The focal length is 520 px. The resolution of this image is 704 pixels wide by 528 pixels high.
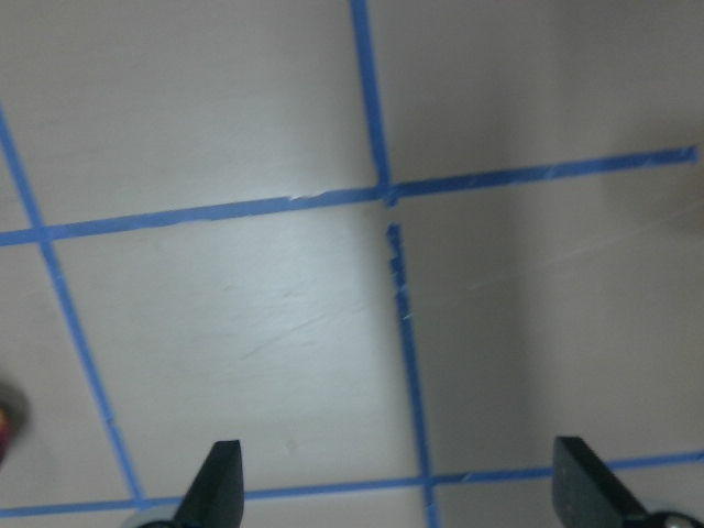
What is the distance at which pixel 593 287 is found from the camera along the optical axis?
1.174ft

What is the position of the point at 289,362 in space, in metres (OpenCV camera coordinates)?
(-0.054, 0.075, 0.392)

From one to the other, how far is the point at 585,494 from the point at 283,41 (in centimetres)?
28.0

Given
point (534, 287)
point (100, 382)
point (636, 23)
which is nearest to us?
point (636, 23)

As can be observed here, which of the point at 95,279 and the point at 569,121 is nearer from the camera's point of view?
the point at 569,121

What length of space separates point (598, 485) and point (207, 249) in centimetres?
29.8

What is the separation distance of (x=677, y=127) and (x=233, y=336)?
327 mm

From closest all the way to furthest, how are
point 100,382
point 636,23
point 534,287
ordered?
point 636,23 < point 534,287 < point 100,382

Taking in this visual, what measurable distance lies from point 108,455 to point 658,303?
450 millimetres

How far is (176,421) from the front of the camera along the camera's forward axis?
0.417m

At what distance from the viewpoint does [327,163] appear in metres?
0.331

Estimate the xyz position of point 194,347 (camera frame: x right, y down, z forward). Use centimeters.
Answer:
(-12.6, 6.2, 38.9)

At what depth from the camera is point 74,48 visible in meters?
0.309

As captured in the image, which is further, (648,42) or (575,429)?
(575,429)

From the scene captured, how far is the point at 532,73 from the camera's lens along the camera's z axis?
0.305 m

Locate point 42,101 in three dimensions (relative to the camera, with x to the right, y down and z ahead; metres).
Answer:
(-0.200, -0.103, 0.322)

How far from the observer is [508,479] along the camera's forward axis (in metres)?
0.430

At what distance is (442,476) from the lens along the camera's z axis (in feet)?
1.413

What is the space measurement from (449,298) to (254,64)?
201 millimetres

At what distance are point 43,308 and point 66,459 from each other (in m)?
0.146

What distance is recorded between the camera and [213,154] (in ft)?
1.089

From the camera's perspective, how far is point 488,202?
13.28 inches
